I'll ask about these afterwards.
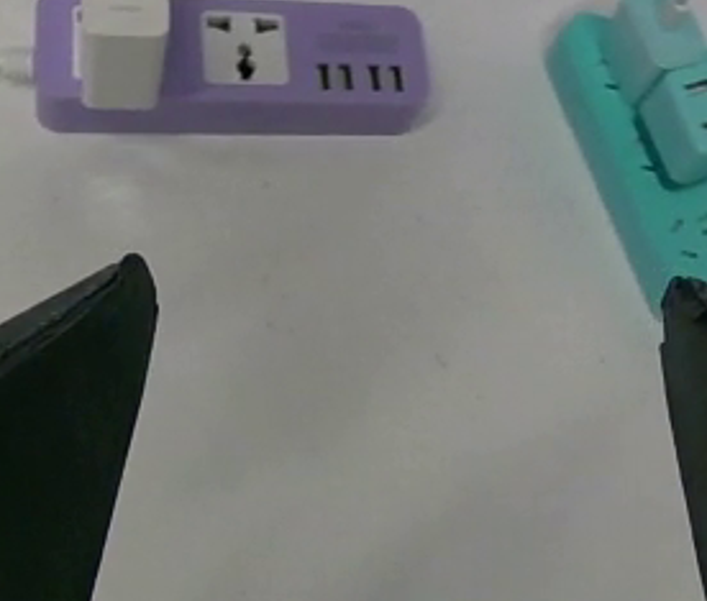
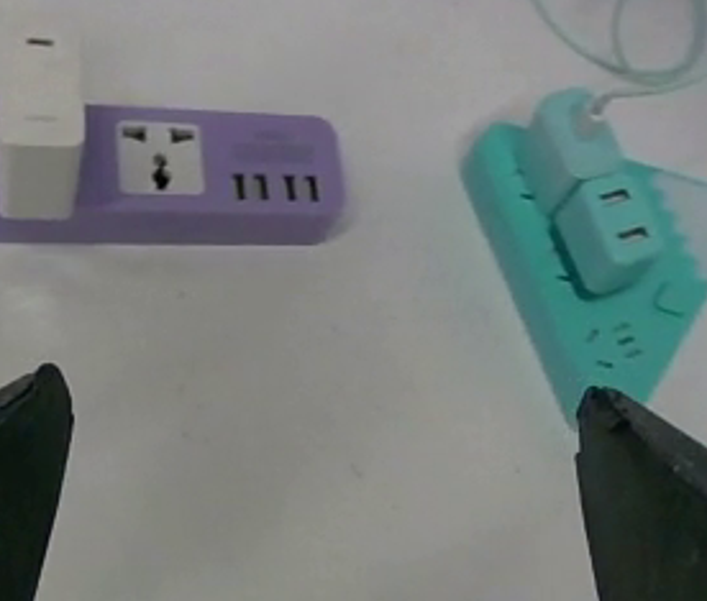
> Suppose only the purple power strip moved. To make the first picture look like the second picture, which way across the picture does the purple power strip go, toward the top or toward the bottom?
Toward the bottom.
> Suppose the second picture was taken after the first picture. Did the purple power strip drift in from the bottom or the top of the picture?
The top.
